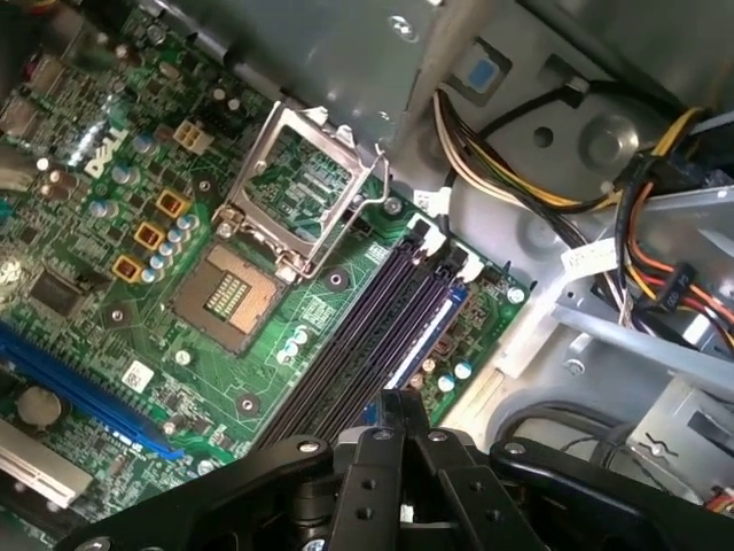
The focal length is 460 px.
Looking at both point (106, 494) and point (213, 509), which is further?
point (106, 494)

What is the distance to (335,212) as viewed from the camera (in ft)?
0.635

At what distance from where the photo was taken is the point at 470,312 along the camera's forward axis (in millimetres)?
217

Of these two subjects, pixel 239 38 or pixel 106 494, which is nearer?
pixel 239 38

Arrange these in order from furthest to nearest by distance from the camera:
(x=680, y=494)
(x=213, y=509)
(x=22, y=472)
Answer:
1. (x=22, y=472)
2. (x=680, y=494)
3. (x=213, y=509)

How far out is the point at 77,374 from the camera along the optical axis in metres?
0.214

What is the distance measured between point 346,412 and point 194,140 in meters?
0.141

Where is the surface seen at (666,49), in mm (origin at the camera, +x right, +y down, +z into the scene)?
(120, -92, 180)

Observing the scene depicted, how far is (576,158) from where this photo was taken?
0.722ft

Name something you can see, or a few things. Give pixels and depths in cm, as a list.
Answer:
- ram (422, 341): 19.0 cm
- green motherboard (138, 346): 21.6 cm
- open processor socket (231, 302): 21.4 cm

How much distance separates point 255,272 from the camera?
21.1 centimetres

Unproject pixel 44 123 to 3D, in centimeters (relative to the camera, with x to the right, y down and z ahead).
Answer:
(-14.9, -7.2, 20.6)

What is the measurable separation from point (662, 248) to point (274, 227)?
17.0 centimetres

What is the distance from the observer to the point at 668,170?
0.155 meters

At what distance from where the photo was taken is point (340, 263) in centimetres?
21.4

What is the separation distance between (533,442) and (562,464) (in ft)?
0.046

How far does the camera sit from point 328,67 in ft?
0.439

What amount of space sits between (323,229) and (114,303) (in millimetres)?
108
